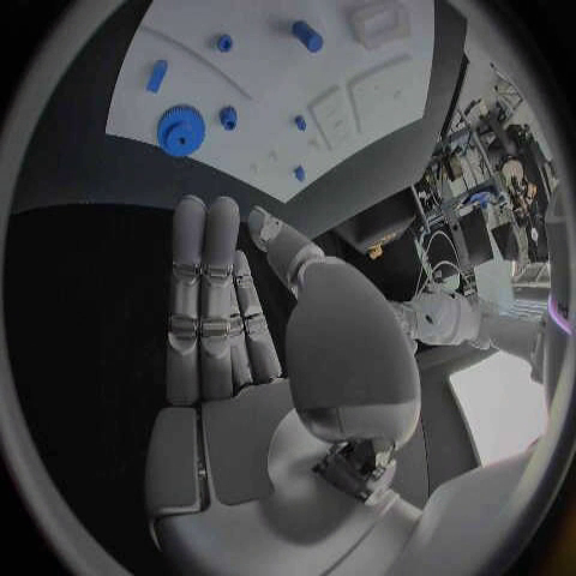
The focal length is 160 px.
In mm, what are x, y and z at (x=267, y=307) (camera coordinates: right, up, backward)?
(-92, -89, -916)

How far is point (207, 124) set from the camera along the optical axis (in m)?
0.15

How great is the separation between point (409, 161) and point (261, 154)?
458mm

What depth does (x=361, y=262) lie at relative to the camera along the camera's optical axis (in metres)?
2.43

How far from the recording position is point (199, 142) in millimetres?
156

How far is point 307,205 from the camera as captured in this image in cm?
47.4

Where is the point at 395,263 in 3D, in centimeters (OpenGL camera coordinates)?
(174.9, 31.2, -217.0)

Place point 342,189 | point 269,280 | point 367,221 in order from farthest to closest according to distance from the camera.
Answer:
point 367,221 → point 269,280 → point 342,189

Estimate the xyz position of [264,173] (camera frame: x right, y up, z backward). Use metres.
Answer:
(-0.036, 0.178, -0.284)

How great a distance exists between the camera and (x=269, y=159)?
0.831 ft

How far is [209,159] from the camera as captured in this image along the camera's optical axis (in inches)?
8.08

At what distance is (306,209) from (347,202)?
0.552 ft

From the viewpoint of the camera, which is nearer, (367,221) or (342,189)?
(342,189)

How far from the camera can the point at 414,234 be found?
150.2 centimetres

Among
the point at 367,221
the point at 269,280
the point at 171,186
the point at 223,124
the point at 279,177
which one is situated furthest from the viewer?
the point at 367,221

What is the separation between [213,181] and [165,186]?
87 millimetres

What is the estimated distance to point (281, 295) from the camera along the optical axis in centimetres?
104.2

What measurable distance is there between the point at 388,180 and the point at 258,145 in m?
0.47

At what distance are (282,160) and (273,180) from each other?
0.167 feet

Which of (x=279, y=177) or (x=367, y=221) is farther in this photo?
(x=367, y=221)

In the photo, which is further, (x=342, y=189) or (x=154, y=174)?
(x=342, y=189)

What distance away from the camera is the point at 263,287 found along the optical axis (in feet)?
3.06

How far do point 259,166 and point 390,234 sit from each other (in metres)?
1.44
